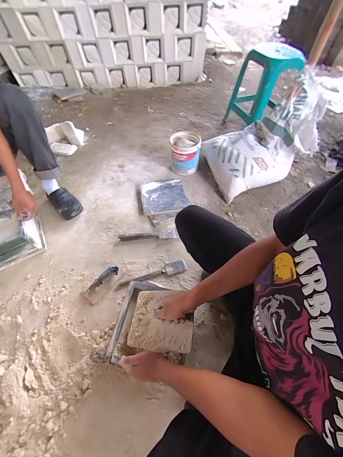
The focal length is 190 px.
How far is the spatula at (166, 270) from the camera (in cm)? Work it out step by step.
Opposite edges: (118, 284), (185, 265)
Real size ≈ 31.6 cm
Apparent size = √((185 − 118)² + (284 − 265)²) = 70 px
Depth = focal length × real size / apparent size = 190 × 31.6 / 70 = 85.8 cm
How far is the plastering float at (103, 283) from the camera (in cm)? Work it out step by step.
Opposite edges: (86, 300), (120, 267)
Real size ≈ 20.1 cm
Apparent size = √((120 − 86)² + (300 − 267)²) = 47 px
Depth = focal length × real size / apparent size = 190 × 20.1 / 47 = 81.3 cm
